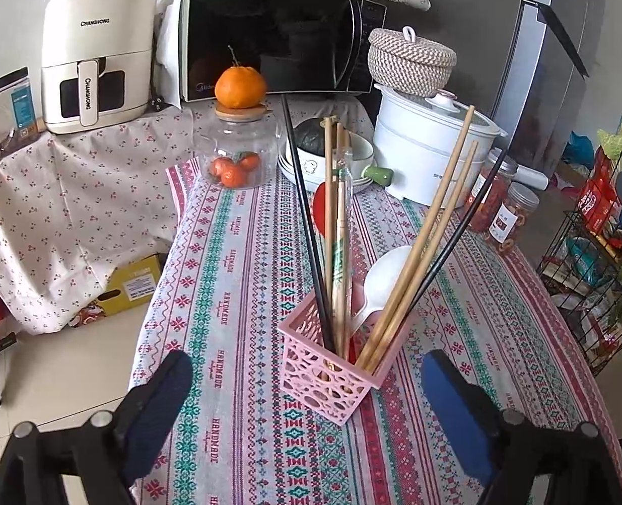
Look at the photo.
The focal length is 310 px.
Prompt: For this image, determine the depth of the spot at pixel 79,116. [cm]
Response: 36.7

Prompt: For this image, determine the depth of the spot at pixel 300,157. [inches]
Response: 18.2

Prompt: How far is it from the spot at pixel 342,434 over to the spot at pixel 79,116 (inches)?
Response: 22.7

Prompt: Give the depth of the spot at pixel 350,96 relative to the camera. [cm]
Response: 71.8

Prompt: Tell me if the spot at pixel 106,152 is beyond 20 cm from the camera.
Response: yes

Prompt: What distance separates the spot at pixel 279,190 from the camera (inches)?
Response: 19.8

